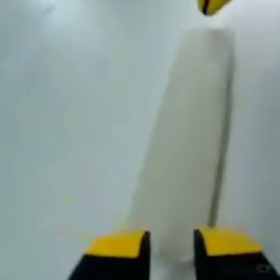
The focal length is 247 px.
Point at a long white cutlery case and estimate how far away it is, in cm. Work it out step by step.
Location: (191, 137)
Edge pixels: (152, 133), (223, 151)
Size in pixels = √((223 − 152)² + (151 − 133)²) = 73 px
Real size ≈ 6.8 cm
Distance from the camera = focal length × real size ÷ size in pixels = 247 × 6.8 ÷ 73 = 23.0 cm
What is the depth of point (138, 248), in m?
0.09
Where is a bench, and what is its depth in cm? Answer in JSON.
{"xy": [49, 172], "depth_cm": 22.5}
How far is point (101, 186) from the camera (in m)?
0.21
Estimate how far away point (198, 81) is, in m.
0.26
